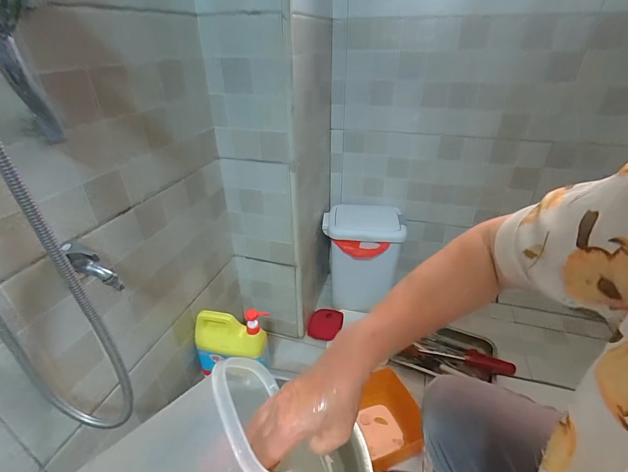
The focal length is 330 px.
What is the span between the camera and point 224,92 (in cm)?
77.7

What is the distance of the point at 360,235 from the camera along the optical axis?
39.56 inches

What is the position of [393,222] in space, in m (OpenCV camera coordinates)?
(0.275, -0.046, 1.146)

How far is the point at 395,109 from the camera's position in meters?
1.039

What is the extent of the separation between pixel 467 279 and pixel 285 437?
234mm

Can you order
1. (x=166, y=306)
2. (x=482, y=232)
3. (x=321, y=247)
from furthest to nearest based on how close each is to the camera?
(x=321, y=247) → (x=166, y=306) → (x=482, y=232)

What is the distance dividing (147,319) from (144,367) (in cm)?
10.9

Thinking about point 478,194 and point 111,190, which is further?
point 478,194

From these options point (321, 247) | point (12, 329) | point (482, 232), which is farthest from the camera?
point (321, 247)

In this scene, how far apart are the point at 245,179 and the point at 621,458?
795 millimetres

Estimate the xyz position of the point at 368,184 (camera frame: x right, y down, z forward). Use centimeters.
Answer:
(18.6, -17.6, 113.9)

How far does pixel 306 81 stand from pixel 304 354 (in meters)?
0.808

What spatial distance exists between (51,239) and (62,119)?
0.193 m

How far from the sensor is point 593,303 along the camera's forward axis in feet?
0.910

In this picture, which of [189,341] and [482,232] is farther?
[189,341]

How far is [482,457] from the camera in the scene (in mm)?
393

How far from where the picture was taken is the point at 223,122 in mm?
816

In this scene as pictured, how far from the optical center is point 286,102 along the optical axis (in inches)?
31.14

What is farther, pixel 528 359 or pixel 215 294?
pixel 528 359

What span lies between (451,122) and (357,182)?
338 millimetres

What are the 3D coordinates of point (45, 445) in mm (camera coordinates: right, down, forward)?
(-414, 322, 511)

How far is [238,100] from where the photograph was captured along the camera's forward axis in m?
0.790

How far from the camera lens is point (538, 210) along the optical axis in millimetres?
309
